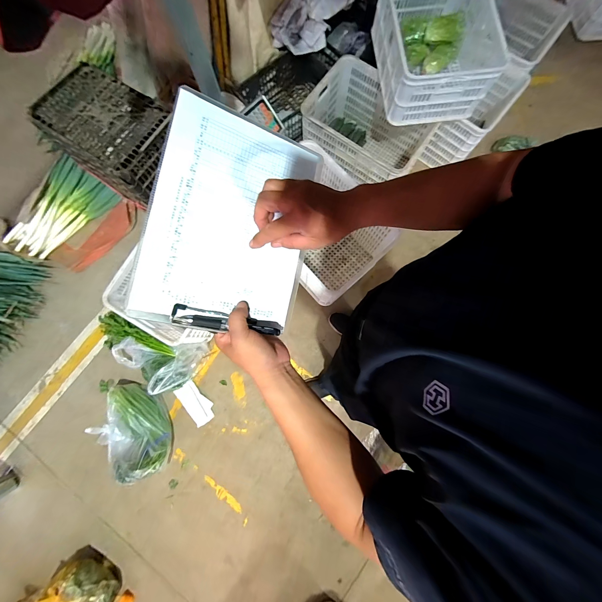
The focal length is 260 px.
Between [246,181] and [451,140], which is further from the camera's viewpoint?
[451,140]

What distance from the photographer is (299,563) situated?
1199 millimetres

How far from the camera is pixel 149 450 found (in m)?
1.19

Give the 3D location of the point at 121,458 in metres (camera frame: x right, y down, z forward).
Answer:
(-0.801, 0.707, 1.158)

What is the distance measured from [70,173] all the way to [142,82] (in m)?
0.60

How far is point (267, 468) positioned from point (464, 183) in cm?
139.7

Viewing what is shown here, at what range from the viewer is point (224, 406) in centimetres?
132.3

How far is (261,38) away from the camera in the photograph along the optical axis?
49.41 inches

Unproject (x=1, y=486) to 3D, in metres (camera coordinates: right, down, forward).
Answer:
(-1.379, 0.852, 1.191)

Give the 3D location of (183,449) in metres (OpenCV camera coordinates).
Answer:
(-0.586, 0.744, 1.295)

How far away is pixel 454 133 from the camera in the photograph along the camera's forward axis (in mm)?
1249

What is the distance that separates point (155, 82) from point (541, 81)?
221.2cm

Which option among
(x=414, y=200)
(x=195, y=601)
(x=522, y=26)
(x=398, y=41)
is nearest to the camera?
(x=414, y=200)

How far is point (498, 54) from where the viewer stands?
1.15 m

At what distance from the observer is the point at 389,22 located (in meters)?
1.05

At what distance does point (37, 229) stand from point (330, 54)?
1.81 meters

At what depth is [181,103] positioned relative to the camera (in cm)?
34.1

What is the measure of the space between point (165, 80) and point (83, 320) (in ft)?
4.34

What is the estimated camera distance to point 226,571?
1.17 meters

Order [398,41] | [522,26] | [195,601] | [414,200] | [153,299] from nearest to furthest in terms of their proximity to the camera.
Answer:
[153,299]
[414,200]
[398,41]
[195,601]
[522,26]

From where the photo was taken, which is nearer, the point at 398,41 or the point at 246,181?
the point at 246,181

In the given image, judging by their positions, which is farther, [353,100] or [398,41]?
[353,100]

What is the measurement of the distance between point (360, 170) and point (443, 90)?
42.3cm
